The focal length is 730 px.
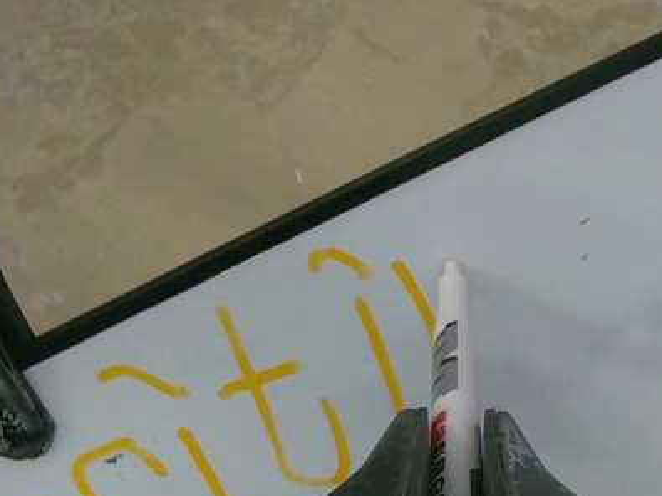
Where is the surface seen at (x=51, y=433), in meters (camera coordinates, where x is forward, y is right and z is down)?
(0.213, -0.075, 0.051)

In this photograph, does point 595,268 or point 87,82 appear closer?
point 595,268

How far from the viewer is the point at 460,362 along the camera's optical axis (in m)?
0.147

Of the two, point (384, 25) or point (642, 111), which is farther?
point (384, 25)

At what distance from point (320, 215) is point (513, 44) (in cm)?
27.4

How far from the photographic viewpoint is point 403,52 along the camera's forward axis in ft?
1.430

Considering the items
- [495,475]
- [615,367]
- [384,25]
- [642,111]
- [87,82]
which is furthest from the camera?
[87,82]

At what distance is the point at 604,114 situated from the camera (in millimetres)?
182

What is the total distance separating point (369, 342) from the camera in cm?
20.2

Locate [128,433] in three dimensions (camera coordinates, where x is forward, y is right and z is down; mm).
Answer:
(213, -55, 52)

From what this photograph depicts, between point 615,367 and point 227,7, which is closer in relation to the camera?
point 615,367

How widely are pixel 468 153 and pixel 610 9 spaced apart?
0.915 ft

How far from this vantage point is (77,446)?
0.705 feet

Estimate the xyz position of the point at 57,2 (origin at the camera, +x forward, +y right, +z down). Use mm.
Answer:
(513, -169, -154)

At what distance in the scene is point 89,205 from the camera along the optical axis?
1.517 feet

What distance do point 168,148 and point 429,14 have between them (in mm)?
174

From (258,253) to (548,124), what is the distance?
0.082 meters

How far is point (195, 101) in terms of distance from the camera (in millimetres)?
464

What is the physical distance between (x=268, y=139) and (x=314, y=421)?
0.260 m

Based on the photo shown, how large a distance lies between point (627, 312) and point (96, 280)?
33.0 cm

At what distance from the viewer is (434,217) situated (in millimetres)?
191

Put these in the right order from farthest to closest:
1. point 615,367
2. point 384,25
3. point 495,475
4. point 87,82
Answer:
point 87,82
point 384,25
point 615,367
point 495,475

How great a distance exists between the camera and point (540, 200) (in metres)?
0.189
